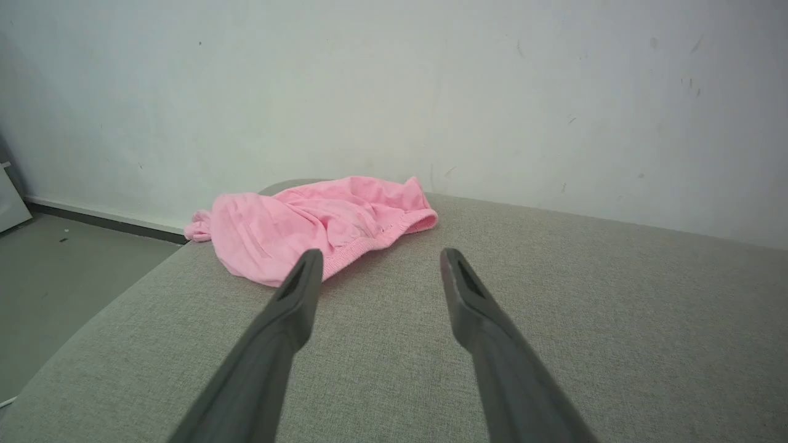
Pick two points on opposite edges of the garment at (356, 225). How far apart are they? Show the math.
Real size: about 25.5 cm
Endpoints: (213, 245), (437, 214)
Size in pixels = sqrt((437 - 213)^2 + (245 - 214)^2) = 226 px
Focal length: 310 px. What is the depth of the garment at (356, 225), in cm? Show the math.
Depth = focal length * real size / size in pixels = 310 * 25.5 / 226 = 35.0 cm
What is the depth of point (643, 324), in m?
0.26
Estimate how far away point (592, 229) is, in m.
0.42
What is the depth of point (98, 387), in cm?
22.9
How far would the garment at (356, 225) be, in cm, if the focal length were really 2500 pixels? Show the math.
Depth = focal length * real size / size in pixels = 2500 * 25.5 / 226 = 282.1 cm
